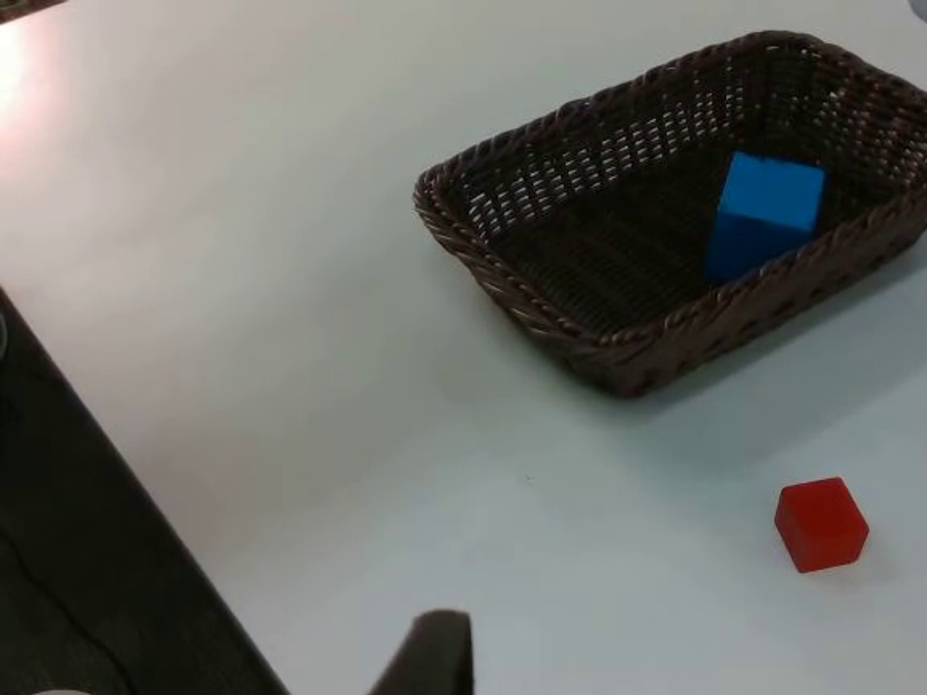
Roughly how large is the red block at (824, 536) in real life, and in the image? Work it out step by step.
True span ≈ 3.8 cm
Opposite edges: (813, 482), (831, 566)
Span in the image = √((831 - 813)² + (566 - 482)²) = 86 px
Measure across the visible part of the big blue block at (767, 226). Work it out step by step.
True span ≈ 5.0 cm
Opposite edges: (717, 213), (810, 237)
Span in the image = √((810 - 717)² + (237 - 213)²) = 96 px
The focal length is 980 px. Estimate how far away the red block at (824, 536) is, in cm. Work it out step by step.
Depth = focal length × true span / span in the image = 980 × 3.8 / 86 = 43.3 cm
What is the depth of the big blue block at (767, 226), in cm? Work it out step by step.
Depth = focal length × true span / span in the image = 980 × 5.0 / 96 = 51.0 cm
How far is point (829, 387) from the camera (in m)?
0.523
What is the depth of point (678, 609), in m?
0.439
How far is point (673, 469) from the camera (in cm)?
49.1
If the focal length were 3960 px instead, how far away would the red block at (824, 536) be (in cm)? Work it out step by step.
Depth = focal length × true span / span in the image = 3960 × 3.8 / 86 = 175.0 cm
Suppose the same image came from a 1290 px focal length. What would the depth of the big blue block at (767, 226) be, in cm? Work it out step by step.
Depth = focal length × true span / span in the image = 1290 × 5.0 / 96 = 67.2 cm
